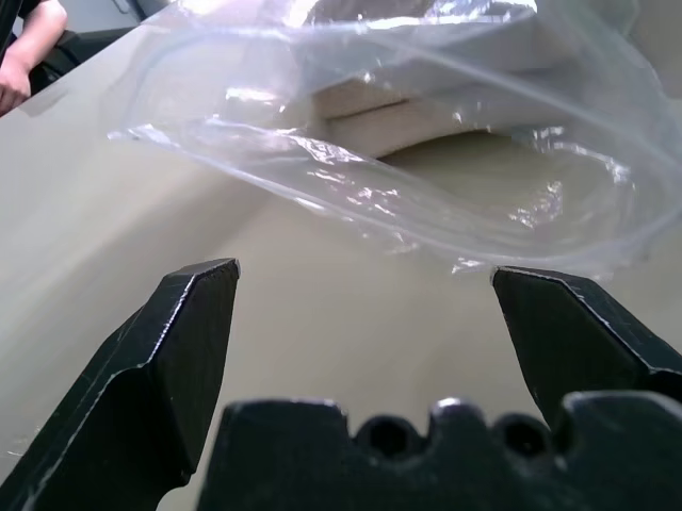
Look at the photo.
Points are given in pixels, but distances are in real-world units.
Based on this photo, what's the distance between the spot at pixel x=572, y=330 and the spot at pixel x=544, y=379?
Answer:
1.6 cm
Of the spot at pixel x=156, y=460 and the spot at pixel x=214, y=270, which one is farther from the camera?
[A] the spot at pixel x=156, y=460 [B] the spot at pixel x=214, y=270
Answer:
[B]
What's the distance from my viewpoint to the spot at pixel x=572, y=330?
[A] 4.3 cm [B] 7.2 cm [C] 2.6 cm [D] 12.1 cm
Answer:
[B]
Quick sanity check: the spot at pixel x=231, y=267 more than 6 cm out from the camera?
[A] No [B] Yes
Answer:
[B]
How far is the spot at pixel x=318, y=112 from me, looking through this camera?
[A] 20.0 cm [B] 11.8 cm
Answer:
[A]
Under 20 cm from the camera, the spot at pixel x=544, y=379?
[A] No [B] Yes
Answer:
[B]
Judge whether the spot at pixel x=42, y=104 lies more than 35 cm away from the camera.
[A] Yes [B] No
Answer:
[A]
